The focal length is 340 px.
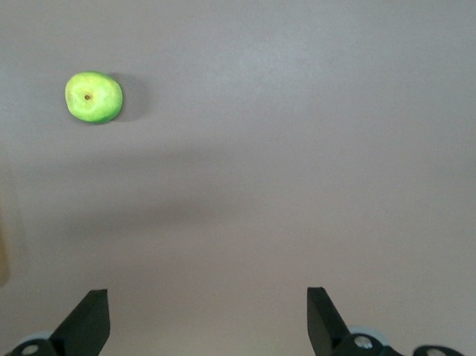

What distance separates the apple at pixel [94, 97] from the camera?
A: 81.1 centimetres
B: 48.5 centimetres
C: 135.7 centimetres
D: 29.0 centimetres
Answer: B
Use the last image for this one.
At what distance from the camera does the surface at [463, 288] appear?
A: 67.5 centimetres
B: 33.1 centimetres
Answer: A
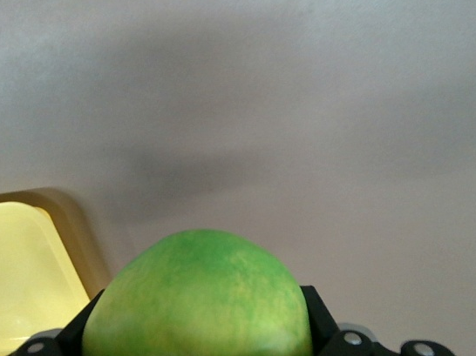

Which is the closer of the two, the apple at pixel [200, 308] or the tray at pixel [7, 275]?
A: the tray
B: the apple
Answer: B
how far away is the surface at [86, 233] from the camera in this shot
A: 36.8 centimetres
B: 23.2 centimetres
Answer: A
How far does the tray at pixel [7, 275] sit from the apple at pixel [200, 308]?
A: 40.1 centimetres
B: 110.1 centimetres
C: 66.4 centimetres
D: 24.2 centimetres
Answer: A
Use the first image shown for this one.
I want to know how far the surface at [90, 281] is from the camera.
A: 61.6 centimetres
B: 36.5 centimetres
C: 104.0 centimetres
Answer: A
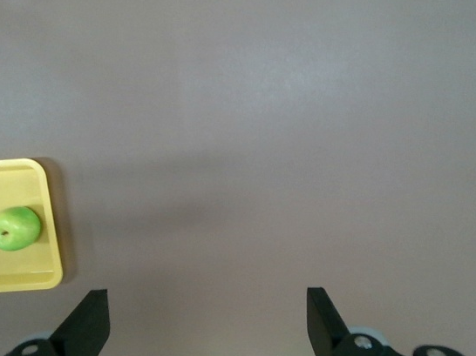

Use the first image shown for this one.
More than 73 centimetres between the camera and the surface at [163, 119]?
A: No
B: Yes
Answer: A
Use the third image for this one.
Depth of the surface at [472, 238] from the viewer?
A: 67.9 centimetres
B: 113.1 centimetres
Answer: A
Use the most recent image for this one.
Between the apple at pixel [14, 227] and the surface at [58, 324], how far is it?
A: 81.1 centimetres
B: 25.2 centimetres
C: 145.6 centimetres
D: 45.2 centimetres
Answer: B
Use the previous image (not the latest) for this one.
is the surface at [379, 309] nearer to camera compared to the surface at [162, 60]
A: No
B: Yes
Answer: A
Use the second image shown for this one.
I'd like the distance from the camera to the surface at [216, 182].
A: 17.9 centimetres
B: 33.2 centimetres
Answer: B
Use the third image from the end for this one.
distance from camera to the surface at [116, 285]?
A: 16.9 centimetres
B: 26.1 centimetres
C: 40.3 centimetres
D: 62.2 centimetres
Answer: D
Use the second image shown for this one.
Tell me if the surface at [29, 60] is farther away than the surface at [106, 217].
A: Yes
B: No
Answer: B
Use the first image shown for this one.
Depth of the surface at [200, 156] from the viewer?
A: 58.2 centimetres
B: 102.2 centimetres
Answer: A
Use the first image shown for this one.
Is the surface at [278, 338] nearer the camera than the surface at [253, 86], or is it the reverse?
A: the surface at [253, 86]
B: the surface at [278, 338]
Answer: A
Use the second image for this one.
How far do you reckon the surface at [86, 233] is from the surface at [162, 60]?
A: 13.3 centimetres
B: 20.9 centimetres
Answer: B
